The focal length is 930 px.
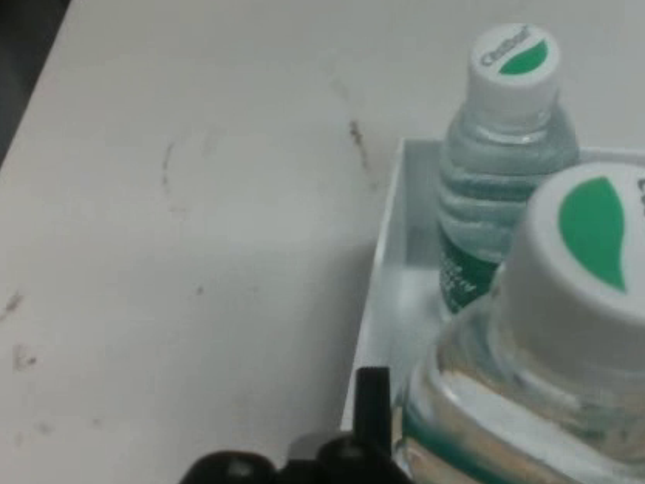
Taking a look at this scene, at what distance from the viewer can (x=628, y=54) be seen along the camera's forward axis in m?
0.561

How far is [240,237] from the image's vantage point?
0.521 metres

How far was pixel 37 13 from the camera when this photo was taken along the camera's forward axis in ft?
3.173

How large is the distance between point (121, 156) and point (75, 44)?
0.111 metres

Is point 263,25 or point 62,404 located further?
point 263,25

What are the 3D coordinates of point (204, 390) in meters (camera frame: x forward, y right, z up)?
(0.469, -0.059, -0.074)

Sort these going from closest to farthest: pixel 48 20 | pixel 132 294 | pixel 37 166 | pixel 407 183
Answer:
pixel 407 183 < pixel 132 294 < pixel 37 166 < pixel 48 20

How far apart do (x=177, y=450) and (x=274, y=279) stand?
0.342 ft

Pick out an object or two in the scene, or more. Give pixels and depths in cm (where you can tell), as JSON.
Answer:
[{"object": "white box", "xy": [384, 294], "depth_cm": 42.2}, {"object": "held water bottle", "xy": [585, 385]}]

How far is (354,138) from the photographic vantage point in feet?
1.810

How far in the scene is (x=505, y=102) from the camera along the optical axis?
320mm

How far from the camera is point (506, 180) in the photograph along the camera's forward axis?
0.348 meters

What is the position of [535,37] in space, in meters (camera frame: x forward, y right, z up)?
(0.321, 0.073, 0.070)

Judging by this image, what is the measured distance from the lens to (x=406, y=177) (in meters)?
0.460

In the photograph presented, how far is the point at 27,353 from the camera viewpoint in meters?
0.496

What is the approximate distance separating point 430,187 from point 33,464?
0.775 feet

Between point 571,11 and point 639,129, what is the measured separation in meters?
0.104
